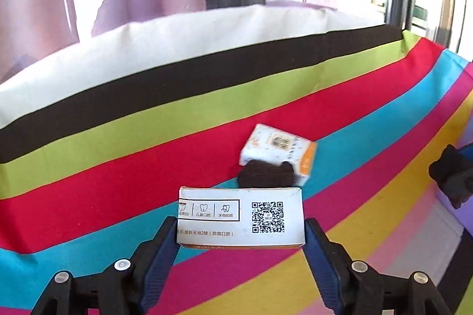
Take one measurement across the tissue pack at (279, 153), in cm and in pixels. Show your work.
Real size: about 7.8 cm
Edge pixels: (245, 142), (312, 165)
Size in pixels = sqrt((312 - 245)^2 + (165 - 142)^2) = 71 px
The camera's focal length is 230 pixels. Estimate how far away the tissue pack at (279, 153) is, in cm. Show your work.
Distance from the camera = focal length * real size / size in pixels = 230 * 7.8 / 71 = 25.3 cm
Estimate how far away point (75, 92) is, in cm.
19.9
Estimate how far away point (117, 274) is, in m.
0.069
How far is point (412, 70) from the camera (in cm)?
36.5
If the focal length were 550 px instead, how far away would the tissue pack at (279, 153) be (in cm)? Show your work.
Distance from the camera = focal length * real size / size in pixels = 550 * 7.8 / 71 = 60.4 cm
